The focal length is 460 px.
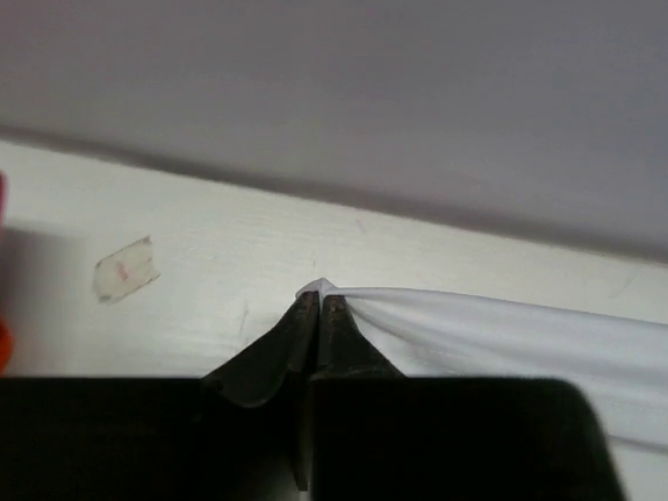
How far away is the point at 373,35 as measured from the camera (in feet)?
0.425

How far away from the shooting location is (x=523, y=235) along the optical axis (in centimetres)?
23.7

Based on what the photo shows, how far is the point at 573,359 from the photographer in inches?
8.71

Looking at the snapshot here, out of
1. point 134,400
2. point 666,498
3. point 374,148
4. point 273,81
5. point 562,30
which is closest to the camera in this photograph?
point 134,400

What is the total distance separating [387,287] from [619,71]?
125 mm

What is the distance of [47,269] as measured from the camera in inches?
7.76

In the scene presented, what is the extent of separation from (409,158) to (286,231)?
6.9cm

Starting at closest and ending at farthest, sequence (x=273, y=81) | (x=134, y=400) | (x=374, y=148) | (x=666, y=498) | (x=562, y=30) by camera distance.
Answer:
(x=134, y=400) < (x=562, y=30) < (x=273, y=81) < (x=374, y=148) < (x=666, y=498)

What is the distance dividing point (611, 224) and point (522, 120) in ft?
0.333

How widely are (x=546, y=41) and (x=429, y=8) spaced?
0.034 metres

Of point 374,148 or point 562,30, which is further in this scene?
point 374,148

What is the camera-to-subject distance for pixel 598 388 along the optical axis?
21.9 cm

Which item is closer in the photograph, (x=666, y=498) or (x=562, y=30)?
(x=562, y=30)

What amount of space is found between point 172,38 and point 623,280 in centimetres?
24.1

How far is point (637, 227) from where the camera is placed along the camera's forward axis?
0.717 feet

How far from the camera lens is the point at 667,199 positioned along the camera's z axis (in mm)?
192

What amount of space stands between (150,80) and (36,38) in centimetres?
3.6

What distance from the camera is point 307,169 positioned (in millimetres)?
205

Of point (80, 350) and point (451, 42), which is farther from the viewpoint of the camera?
point (80, 350)

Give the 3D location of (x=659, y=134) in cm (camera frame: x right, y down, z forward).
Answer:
(11.1, -3.9, 15.2)

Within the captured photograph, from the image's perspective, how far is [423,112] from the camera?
15.9 cm

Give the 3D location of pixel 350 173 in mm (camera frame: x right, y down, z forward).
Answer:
(7, -34, 205)

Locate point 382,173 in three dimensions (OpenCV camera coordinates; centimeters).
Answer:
(2.1, -3.4, 20.1)
